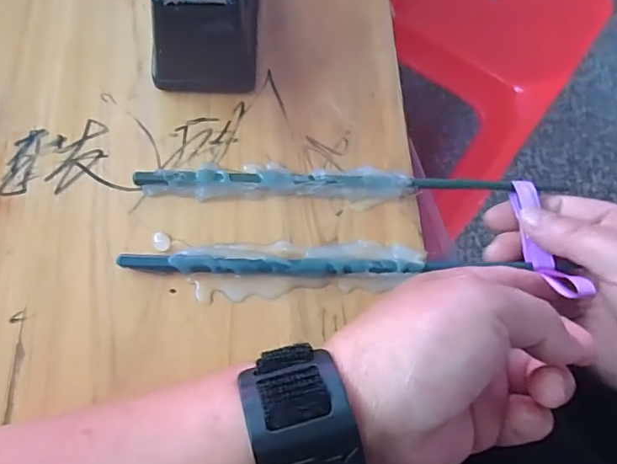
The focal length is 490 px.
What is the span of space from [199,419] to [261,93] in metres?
0.19

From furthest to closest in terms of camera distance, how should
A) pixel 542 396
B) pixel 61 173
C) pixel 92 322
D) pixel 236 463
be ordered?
pixel 61 173, pixel 92 322, pixel 542 396, pixel 236 463

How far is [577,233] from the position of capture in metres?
0.25

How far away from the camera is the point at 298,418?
0.537 feet

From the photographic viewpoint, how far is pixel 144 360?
0.23m

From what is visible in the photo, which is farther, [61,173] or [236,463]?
[61,173]

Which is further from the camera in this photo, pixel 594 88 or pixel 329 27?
pixel 594 88

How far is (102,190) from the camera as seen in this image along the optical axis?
0.26 meters

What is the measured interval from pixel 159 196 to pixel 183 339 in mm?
79

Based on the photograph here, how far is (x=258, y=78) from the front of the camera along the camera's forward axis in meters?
0.29

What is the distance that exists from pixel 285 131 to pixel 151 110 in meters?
0.08

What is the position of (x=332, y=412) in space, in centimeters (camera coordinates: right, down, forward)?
(0.7, 5.9, 16.5)

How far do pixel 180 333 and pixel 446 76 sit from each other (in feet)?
1.90

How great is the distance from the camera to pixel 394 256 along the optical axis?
0.26 metres

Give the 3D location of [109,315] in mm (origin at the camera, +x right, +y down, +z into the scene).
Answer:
(-99, 41, 237)

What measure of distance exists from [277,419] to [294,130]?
6.75 inches

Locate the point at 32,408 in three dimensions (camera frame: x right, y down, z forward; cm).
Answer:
(-12.6, 8.0, 21.8)

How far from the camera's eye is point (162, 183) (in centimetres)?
25.6

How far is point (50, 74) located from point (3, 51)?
35 mm

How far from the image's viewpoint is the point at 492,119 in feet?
2.28

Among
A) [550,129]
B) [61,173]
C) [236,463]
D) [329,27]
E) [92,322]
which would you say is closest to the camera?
[236,463]

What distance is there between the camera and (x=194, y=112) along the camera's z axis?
28.2 centimetres

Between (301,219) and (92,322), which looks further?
(301,219)
